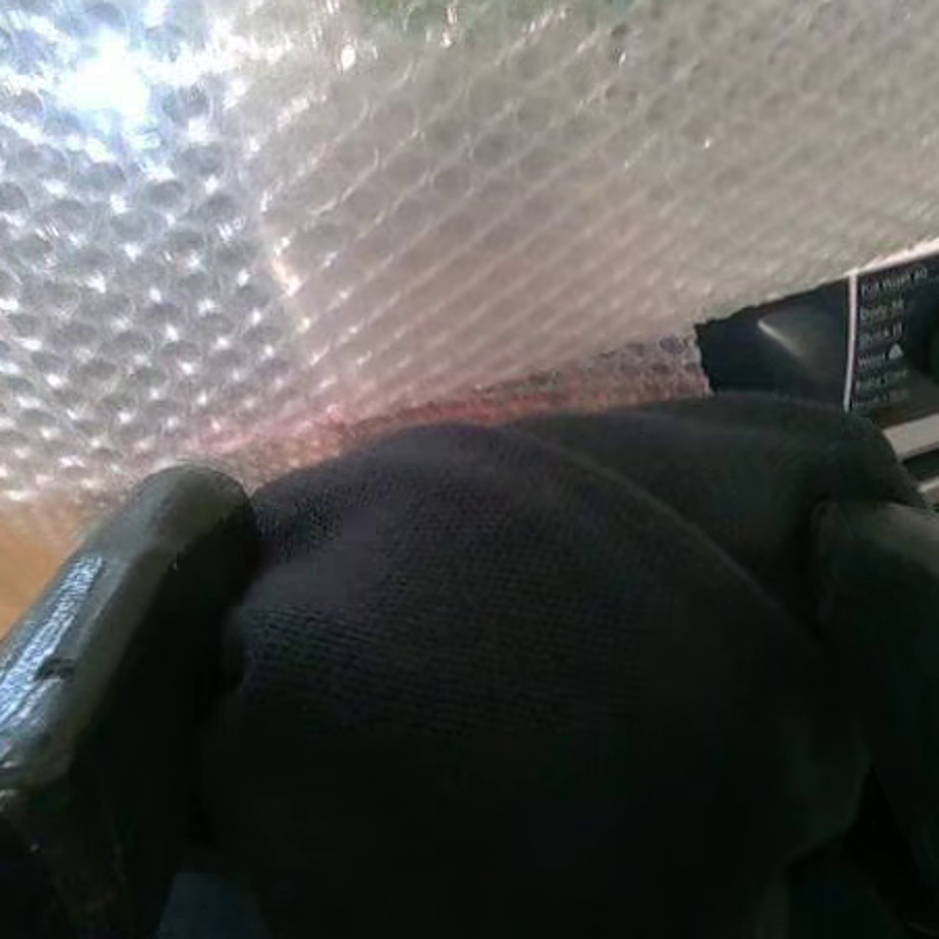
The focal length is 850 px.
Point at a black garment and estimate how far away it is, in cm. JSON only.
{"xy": [532, 705], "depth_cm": 8.0}
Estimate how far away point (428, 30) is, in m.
0.138
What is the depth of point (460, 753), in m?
0.077
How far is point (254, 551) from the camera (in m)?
0.089
